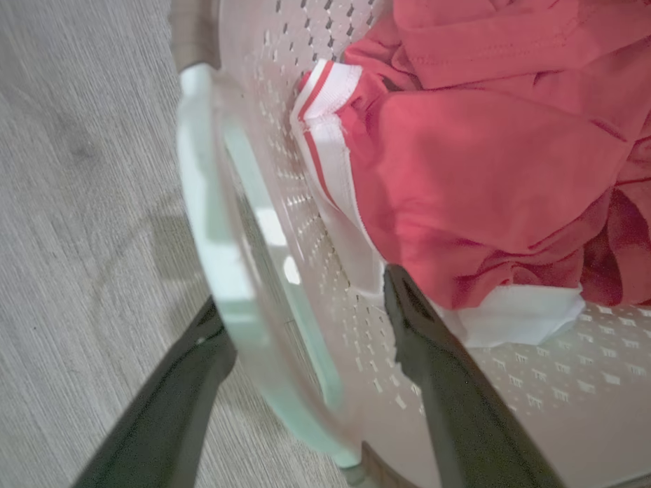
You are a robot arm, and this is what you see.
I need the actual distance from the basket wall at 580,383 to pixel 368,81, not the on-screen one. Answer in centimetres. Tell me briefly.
Straight-line distance, the basket wall at 580,383 to pixel 368,81: 16.8 centimetres.
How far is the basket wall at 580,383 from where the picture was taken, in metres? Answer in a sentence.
In camera coordinates, the basket wall at 580,383 has a depth of 0.145 metres.
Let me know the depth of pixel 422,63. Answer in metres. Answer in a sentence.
In this image, the depth of pixel 422,63 is roughly 0.163 metres.
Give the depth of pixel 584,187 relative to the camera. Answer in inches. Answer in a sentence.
From where the picture was taken, pixel 584,187 is about 6.7 inches away.
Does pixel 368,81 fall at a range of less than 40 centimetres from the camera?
yep
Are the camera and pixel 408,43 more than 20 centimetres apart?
nope
